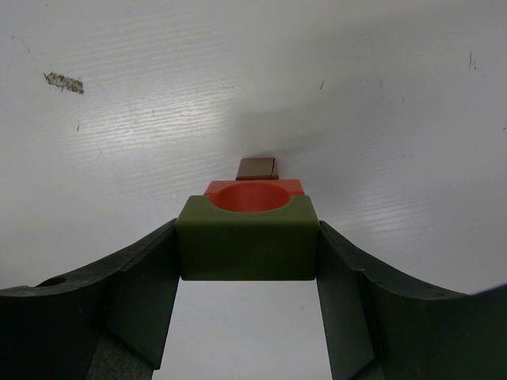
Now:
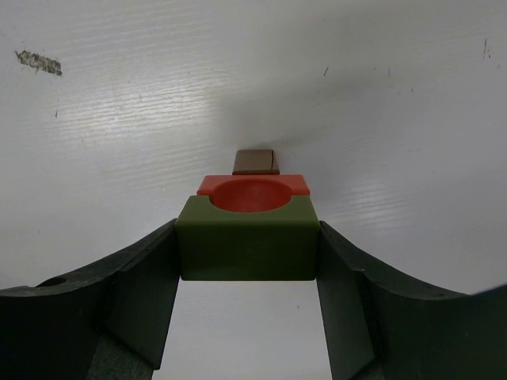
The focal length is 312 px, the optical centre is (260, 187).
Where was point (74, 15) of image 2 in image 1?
[95, 40]
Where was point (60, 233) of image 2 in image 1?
[79, 237]
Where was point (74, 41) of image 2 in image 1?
[94, 63]
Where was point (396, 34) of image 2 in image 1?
[386, 49]
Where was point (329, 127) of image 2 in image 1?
[327, 136]
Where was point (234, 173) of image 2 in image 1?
[237, 179]
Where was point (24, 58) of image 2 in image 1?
[51, 79]
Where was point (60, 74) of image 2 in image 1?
[82, 92]
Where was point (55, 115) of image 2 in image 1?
[76, 129]
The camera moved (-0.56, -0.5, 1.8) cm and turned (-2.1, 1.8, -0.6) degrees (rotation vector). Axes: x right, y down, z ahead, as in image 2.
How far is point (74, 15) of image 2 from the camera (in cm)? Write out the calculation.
In image 1: (95, 40)
Lens distortion: small
Without the rotation = (95, 40) rotated by (2.1, -1.8, 0.6) degrees = (81, 21)
Disparity in x = 81 - 74 = 7 px, too small to triangulate
Depth ≈ 21.1 cm
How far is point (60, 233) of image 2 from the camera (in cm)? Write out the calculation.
In image 1: (79, 237)
Lens distortion: small
Without the rotation = (79, 237) rotated by (2.1, -1.8, 0.6) degrees = (66, 224)
Disparity in y = 224 - 233 = -9 px, too small to triangulate
Depth ≈ 26.4 cm
